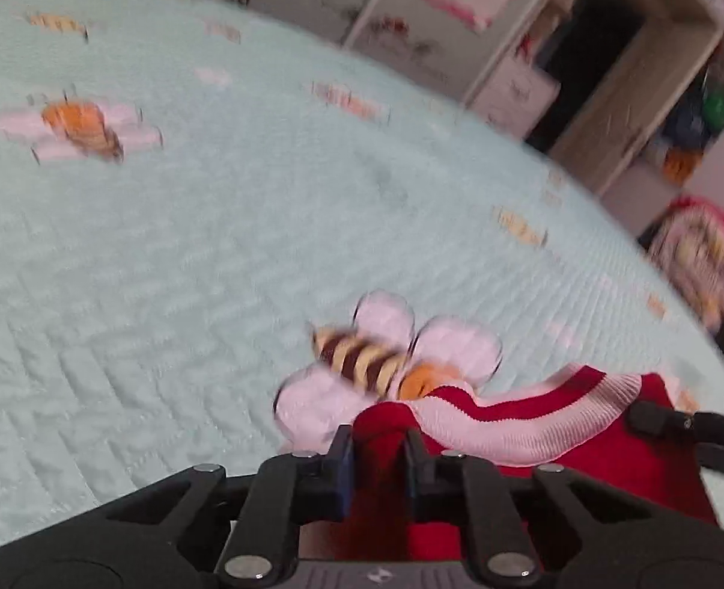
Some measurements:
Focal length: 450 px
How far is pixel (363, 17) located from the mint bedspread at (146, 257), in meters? about 2.114 meters
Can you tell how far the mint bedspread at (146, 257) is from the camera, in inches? about 9.6 inches
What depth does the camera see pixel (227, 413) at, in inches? about 7.8 inches
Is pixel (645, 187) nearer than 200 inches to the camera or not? yes
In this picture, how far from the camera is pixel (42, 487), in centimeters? about 12.7 centimeters
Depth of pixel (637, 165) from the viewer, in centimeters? about 250.4 centimeters
